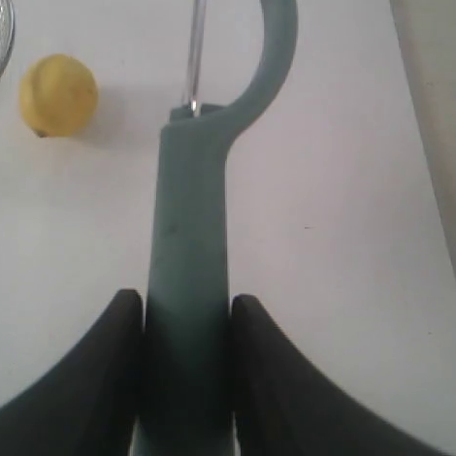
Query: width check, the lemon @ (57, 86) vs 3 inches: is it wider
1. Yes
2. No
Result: 2
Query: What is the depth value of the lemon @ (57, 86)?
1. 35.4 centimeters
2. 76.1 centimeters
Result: 1
